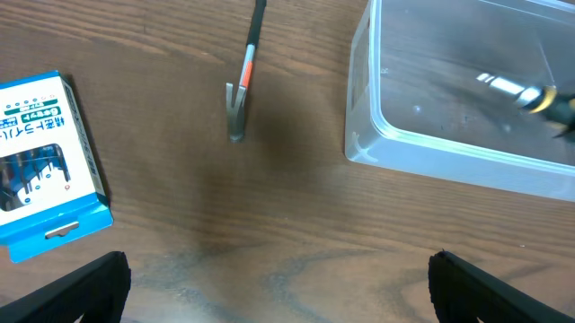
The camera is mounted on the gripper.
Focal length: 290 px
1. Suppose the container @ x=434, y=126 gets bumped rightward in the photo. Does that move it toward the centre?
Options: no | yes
no
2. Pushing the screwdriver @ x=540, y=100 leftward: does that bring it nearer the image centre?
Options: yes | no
yes
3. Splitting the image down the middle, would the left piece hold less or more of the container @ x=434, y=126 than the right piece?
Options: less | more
less
